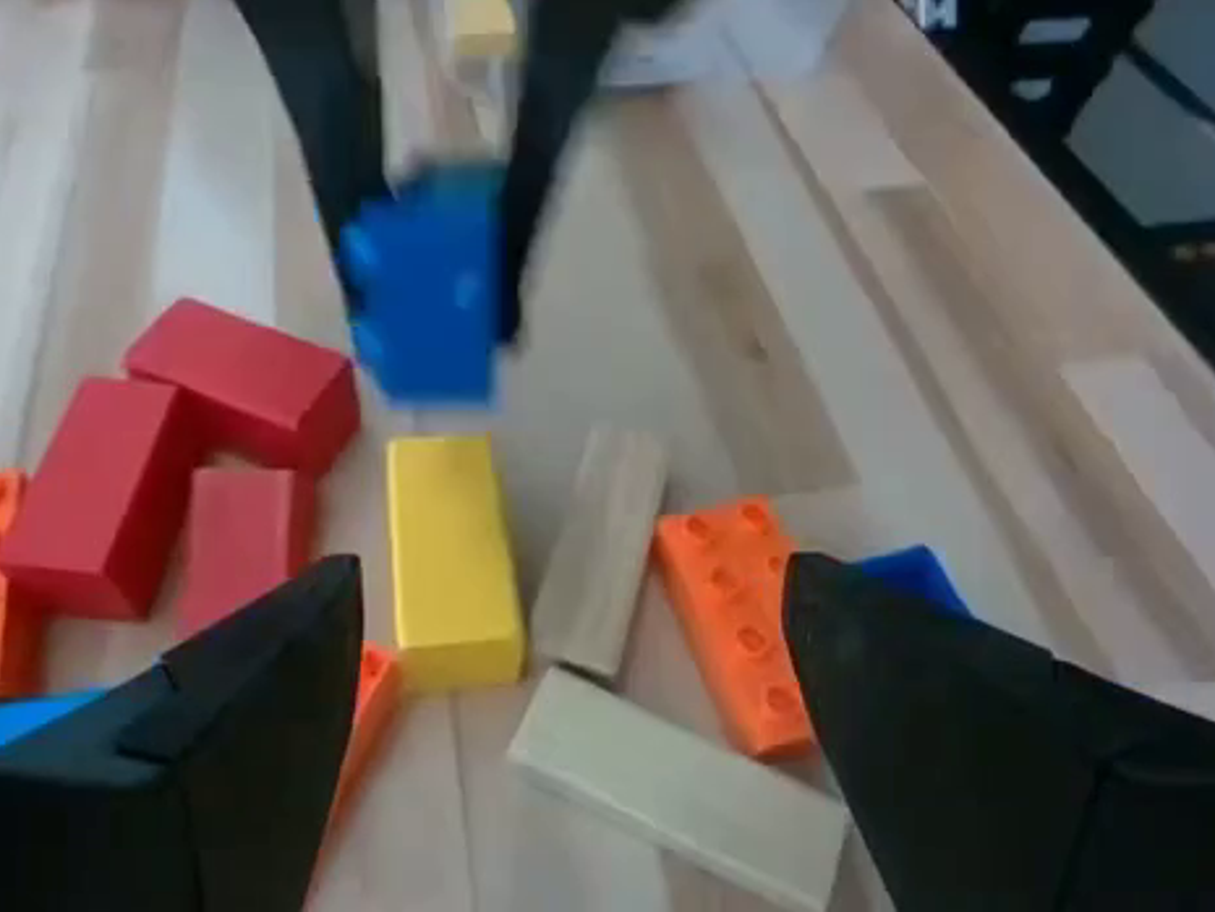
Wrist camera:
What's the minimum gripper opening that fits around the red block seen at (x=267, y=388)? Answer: 3.7 centimeters
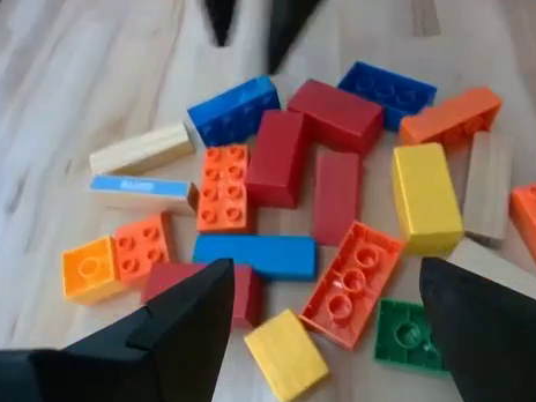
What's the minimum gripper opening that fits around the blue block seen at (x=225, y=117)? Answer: 3.5 centimeters
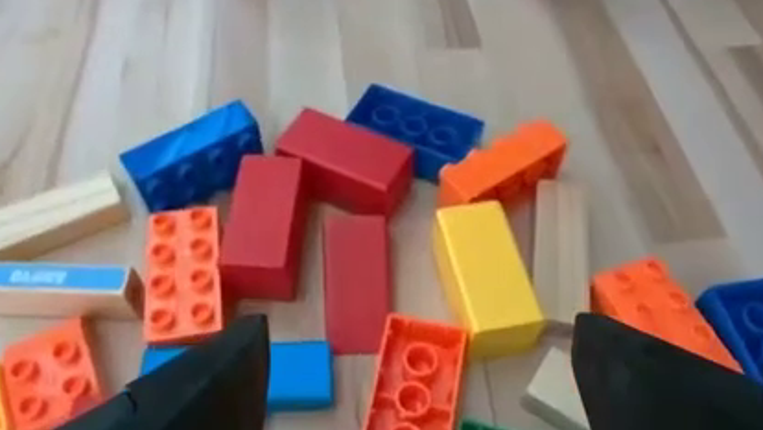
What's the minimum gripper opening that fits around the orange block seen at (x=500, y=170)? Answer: 2.8 centimeters
